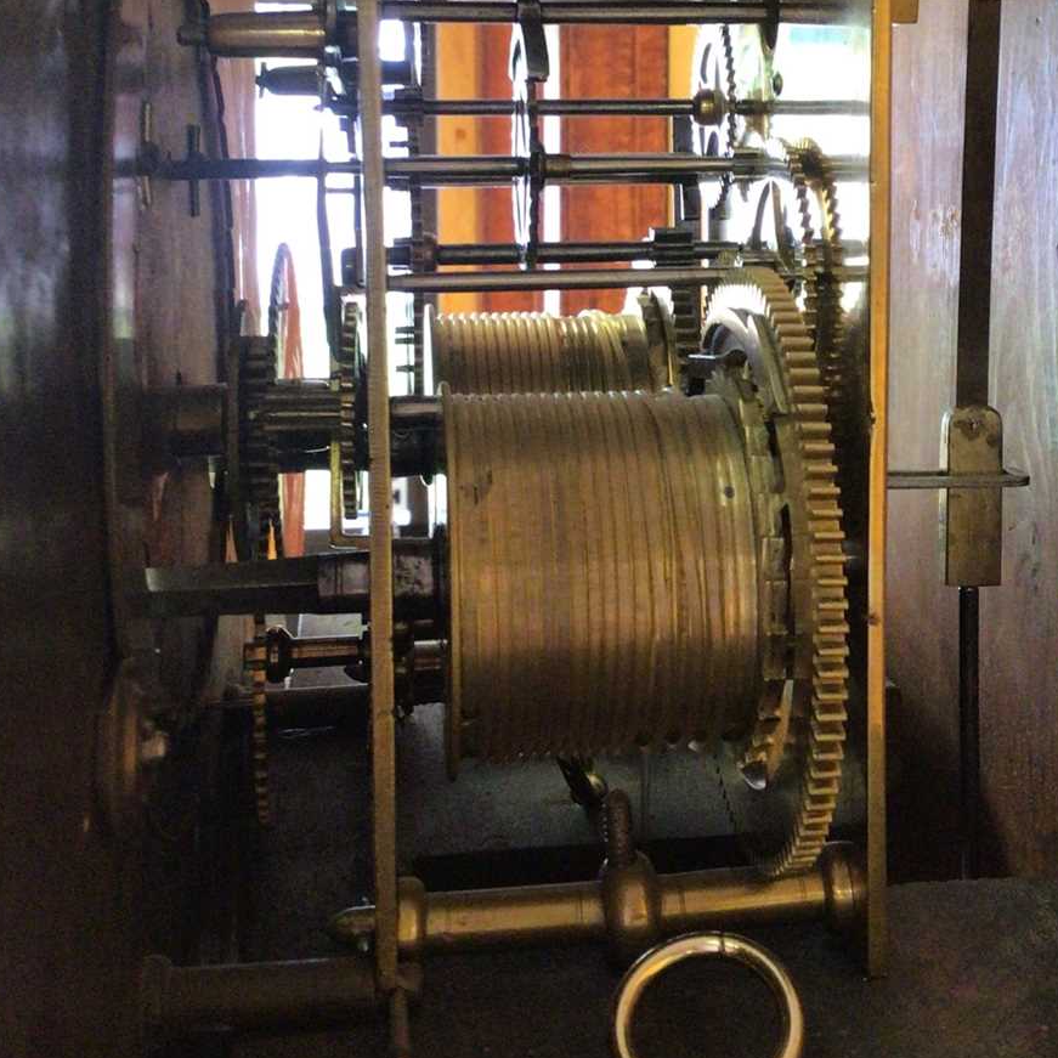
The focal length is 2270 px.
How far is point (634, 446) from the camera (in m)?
0.327
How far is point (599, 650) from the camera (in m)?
0.313
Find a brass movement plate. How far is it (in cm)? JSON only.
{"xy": [860, 228], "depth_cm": 33.5}
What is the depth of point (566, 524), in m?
0.316
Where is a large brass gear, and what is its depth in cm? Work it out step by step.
Pixel: (814, 563)
Endpoints: (770, 272), (814, 858)
Size in the image = sqrt((814 - 770)**2 + (858 - 272)**2) = 588 px
Physical size ~ 8.1 cm
Depth = focal length * physical size / size in the image = 2270 * 8.1 / 588 = 31.3 cm
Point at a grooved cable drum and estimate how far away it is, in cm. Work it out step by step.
Pixel: (599, 573)
Endpoints: (599, 395), (599, 752)
Size in the image = 752 - 395 = 357 px
Physical size ~ 5.0 cm
Depth = focal length * physical size / size in the image = 2270 * 5.0 / 357 = 31.8 cm
